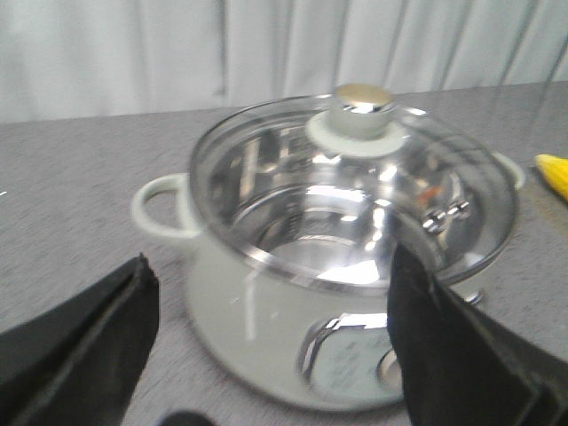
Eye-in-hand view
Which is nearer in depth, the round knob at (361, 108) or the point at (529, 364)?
the point at (529, 364)
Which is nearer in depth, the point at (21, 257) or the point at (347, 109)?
the point at (347, 109)
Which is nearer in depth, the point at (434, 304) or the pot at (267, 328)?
the point at (434, 304)
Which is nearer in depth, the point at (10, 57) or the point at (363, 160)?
the point at (363, 160)
